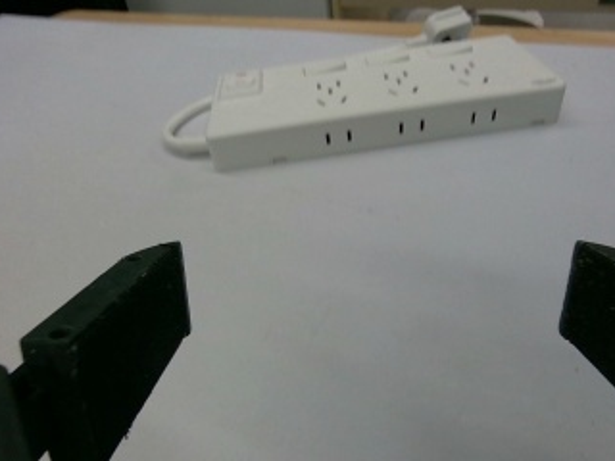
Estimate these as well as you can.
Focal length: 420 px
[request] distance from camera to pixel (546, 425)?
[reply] 127 mm.
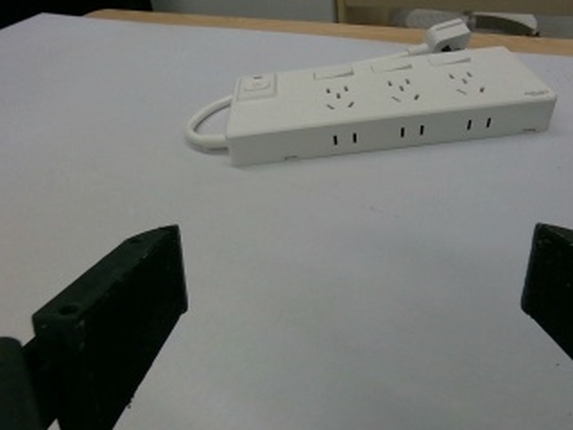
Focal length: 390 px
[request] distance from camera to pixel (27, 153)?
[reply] 319 mm.
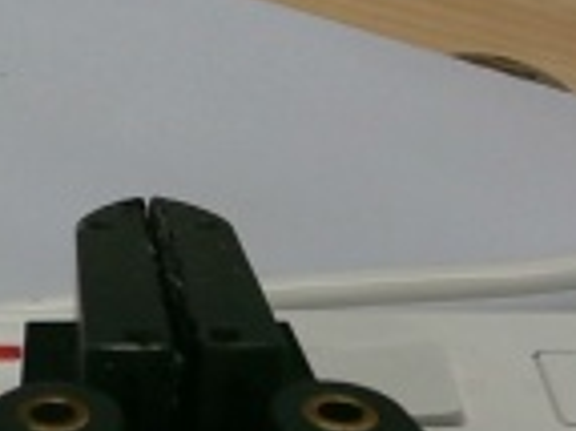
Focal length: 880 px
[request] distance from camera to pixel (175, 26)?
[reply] 251 mm.
